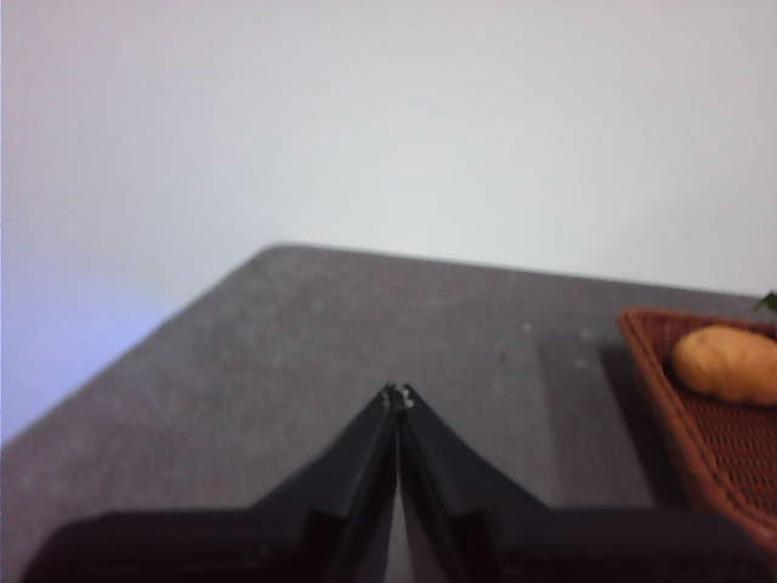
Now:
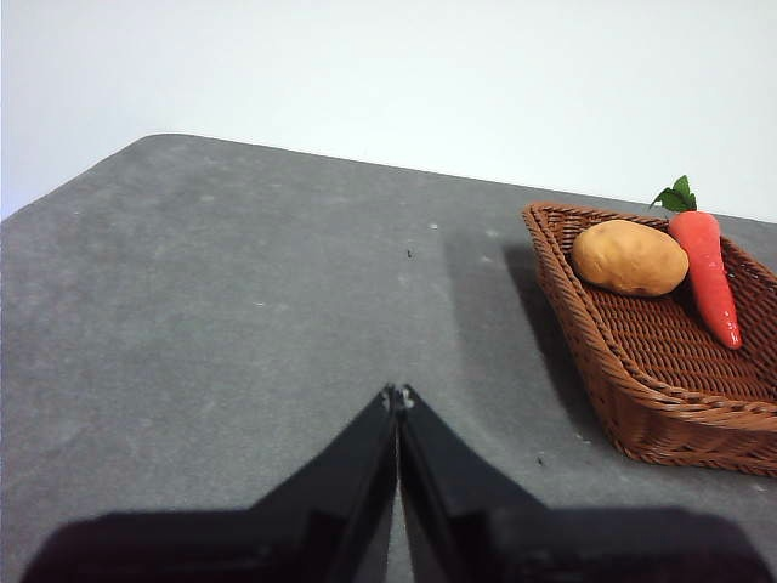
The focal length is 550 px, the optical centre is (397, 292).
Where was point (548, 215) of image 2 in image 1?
[643, 321]
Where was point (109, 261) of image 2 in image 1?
[235, 370]
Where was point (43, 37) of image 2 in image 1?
[185, 169]
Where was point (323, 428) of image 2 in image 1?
hidden
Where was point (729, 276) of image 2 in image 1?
out of view
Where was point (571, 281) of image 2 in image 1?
[668, 396]
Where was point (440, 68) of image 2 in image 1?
[529, 176]
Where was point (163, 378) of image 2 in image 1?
hidden
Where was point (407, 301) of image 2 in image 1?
[501, 409]
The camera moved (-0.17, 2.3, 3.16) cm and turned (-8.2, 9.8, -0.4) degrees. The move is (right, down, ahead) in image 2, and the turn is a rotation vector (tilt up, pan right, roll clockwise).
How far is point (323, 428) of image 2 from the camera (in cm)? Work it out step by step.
In image 1: hidden, so can't triangulate
Depth: about 30.4 cm
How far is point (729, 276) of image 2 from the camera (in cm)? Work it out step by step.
In image 1: out of view, so can't triangulate
Depth: about 47.0 cm
